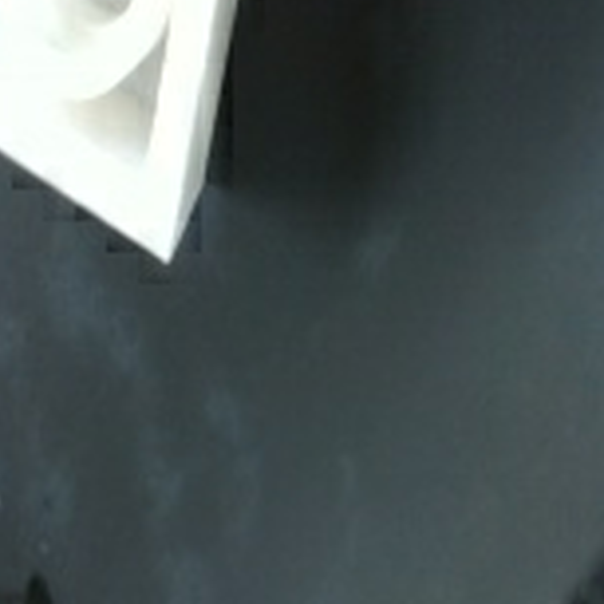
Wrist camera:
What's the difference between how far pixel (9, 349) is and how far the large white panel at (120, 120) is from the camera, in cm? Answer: About 2.7 centimetres further away.
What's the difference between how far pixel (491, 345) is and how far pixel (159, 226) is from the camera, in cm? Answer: About 3.6 centimetres further away.
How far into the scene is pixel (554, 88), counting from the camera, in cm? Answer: About 13.1 centimetres.
